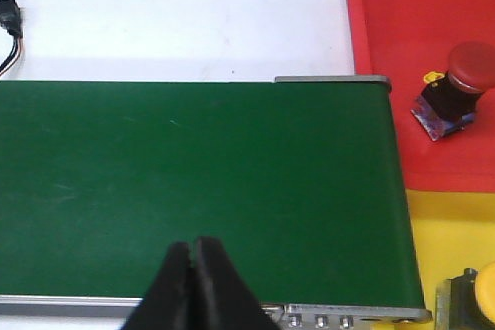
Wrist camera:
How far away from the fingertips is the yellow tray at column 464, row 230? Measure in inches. 12.2 inches
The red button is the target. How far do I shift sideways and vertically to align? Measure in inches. 7.4 inches to the right; 0.2 inches up
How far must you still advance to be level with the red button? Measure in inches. 9.2 inches
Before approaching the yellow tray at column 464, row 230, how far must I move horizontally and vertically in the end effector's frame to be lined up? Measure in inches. 7.5 inches to the right; 4.4 inches down
